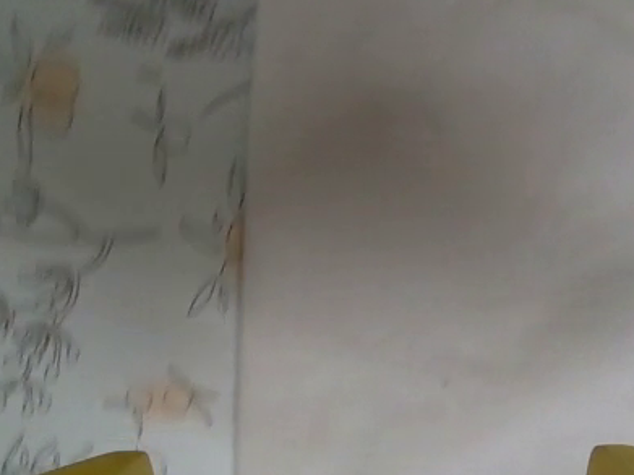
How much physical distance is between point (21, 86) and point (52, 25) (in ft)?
0.05

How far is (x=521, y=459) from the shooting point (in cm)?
16.1

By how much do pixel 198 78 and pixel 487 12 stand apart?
0.07 meters

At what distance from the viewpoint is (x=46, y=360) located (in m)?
0.15

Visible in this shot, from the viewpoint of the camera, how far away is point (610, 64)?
0.15 metres

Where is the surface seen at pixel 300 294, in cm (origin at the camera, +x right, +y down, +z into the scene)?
(-0.4, 1.4, 15.5)

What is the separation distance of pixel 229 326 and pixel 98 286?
0.03 meters

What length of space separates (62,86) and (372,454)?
11.6 centimetres

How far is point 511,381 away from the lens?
15.9cm

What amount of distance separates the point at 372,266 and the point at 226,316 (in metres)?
0.04

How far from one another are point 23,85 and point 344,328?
0.308 ft

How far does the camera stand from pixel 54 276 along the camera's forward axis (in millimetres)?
153

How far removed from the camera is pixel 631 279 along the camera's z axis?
159 mm

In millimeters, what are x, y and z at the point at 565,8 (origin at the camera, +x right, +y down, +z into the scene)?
(61, -57, 152)

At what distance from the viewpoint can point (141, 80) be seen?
150 mm

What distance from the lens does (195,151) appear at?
0.15m

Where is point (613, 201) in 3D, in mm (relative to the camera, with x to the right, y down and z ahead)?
(76, -9, 157)

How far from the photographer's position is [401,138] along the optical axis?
153 millimetres
